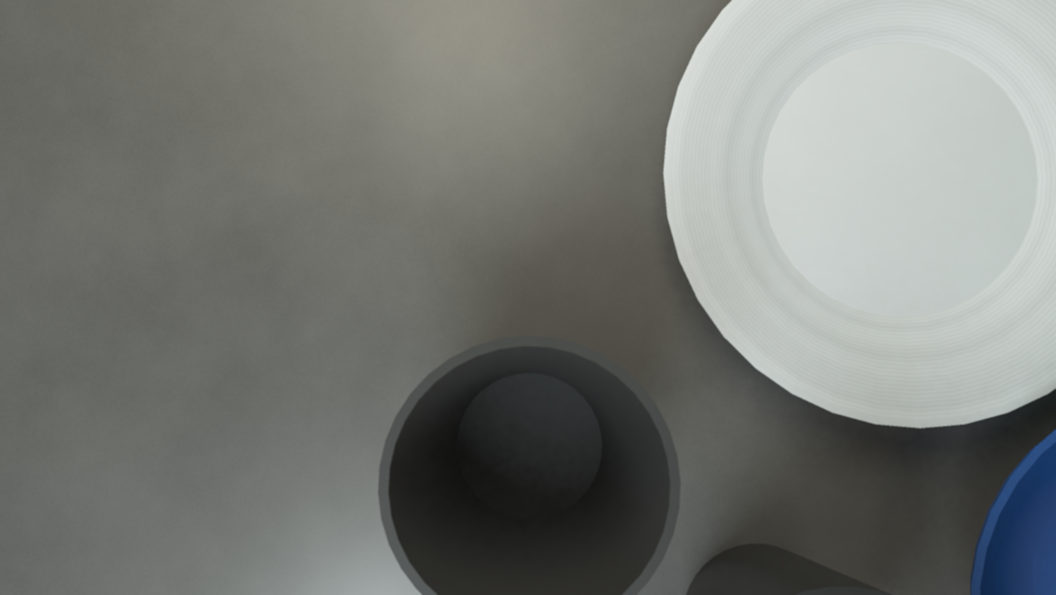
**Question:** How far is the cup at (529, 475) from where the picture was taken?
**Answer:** 0.323 metres

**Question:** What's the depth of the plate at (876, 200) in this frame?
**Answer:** 0.325 metres

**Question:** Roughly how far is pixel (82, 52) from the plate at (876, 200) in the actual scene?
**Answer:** 0.311 metres

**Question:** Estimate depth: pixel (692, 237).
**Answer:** 0.311 metres

